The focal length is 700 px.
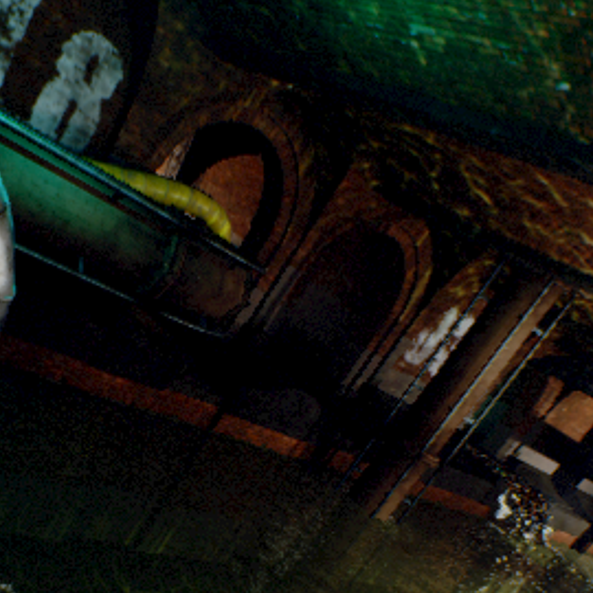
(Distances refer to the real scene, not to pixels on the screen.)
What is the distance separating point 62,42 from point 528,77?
7.29 meters

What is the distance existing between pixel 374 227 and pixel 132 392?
25.3 feet

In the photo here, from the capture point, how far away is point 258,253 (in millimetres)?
15512

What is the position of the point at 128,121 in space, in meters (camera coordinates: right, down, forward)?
(-2.87, -2.80, 12.10)

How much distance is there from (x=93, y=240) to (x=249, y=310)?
787 cm

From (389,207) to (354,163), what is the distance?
1.77 meters

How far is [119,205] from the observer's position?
8.26 metres

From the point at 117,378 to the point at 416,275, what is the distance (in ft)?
31.4

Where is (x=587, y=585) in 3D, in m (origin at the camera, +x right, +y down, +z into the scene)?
(12.74, 13.04, 32.19)

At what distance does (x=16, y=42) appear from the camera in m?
10.8

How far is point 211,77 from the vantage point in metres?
12.2

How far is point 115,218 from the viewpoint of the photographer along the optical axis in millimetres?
8206

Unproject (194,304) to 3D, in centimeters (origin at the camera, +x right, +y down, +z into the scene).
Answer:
(-142, 14, 954)

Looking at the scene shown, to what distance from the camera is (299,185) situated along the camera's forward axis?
599 inches

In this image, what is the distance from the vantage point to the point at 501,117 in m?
7.65

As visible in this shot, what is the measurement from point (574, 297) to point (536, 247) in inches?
132

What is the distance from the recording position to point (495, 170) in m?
10.9

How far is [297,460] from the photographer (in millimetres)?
15571
